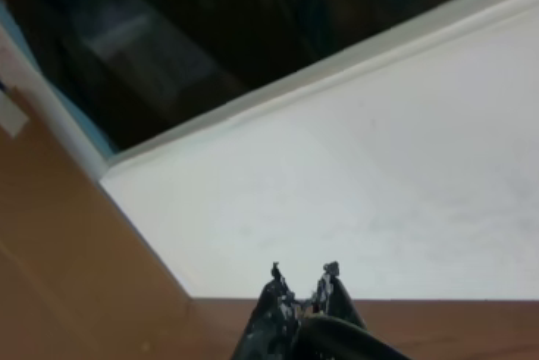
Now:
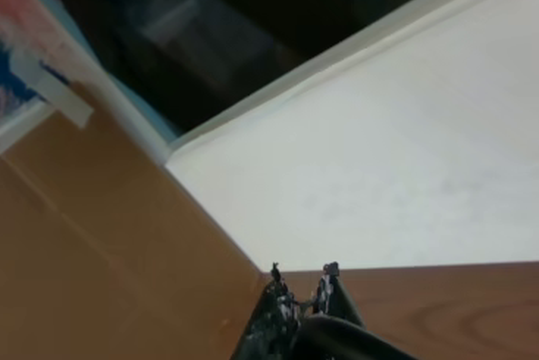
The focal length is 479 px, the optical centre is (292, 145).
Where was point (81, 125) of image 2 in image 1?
[13, 133]
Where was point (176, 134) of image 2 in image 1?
[115, 151]
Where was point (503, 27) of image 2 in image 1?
[434, 77]
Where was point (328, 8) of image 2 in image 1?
[279, 40]
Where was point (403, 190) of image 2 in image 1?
[335, 223]
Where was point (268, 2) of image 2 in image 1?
[220, 28]
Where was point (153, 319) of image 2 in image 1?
[71, 342]
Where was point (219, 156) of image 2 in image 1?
[157, 176]
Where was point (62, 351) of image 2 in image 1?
out of view
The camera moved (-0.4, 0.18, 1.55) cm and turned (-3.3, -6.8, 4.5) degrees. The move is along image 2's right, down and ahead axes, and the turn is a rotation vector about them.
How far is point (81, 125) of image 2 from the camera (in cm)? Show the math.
Same point in image 1: (13, 133)
Lens distortion: small
With the camera's turn undone = (13, 133) rotated by (3.3, 6.8, -4.5) degrees = (83, 125)
Disparity in x = 83 - 81 = 2 px, too small to triangulate
Depth ~ 98.9 cm
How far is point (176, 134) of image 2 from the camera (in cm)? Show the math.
Same point in image 1: (115, 151)
Lens distortion: small
With the camera's turn undone = (115, 151) rotated by (3.3, 6.8, -4.5) degrees = (177, 135)
Disparity in x = 177 - 176 = 1 px, too small to triangulate
Depth ~ 108.4 cm
